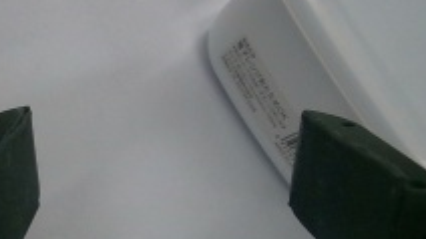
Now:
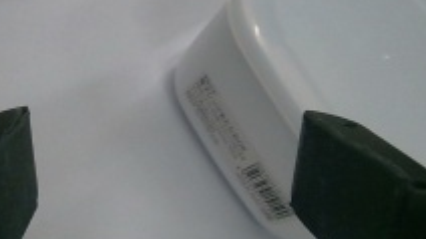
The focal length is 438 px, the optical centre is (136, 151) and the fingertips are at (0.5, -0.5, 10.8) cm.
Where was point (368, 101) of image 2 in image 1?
[424, 62]
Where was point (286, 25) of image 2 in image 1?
out of view
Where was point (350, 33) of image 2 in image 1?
out of view
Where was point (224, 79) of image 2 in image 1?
[265, 40]
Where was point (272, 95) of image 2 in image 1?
[320, 56]
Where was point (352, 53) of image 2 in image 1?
[407, 8]
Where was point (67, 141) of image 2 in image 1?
[84, 117]
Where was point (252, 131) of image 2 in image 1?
[294, 97]
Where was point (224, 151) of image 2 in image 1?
[262, 119]
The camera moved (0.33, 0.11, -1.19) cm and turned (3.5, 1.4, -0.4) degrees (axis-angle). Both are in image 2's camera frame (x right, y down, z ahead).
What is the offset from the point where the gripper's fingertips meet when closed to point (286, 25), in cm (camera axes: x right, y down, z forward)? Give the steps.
Match in image 1: out of view, so can't triangulate
Depth ≈ 15.8 cm
Right of the camera = (x − centre x) × depth ÷ focal length = (286 − 136) × 15.8 ÷ 438 = 5.4 cm
Down from the camera = (y − centre y) × depth ÷ focal length = (25 − 151) × 15.8 ÷ 438 = -4.5 cm
From the fingertips = (right, down, depth) − fingertips = (5.4, -4.5, 15.8) − (0.5, -0.5, 10.8) = (4.9, -4.0, 5.0) cm
Between the fingers? no
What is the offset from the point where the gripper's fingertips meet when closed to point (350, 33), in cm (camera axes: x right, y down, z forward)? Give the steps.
Match in image 1: out of view, so can't triangulate
Depth ≈ 17.4 cm
Right of the camera = (x − centre x) × depth ÷ focal length = (350 − 136) × 17.4 ÷ 438 = 8.5 cm
Down from the camera = (y − centre y) × depth ÷ focal length = (33 − 151) × 17.4 ÷ 438 = -4.7 cm
From the fingertips = (right, down, depth) − fingertips = (8.5, -4.7, 17.4) − (0.5, -0.5, 10.8) = (8.0, -4.2, 6.6) cm
Between the fingers? no
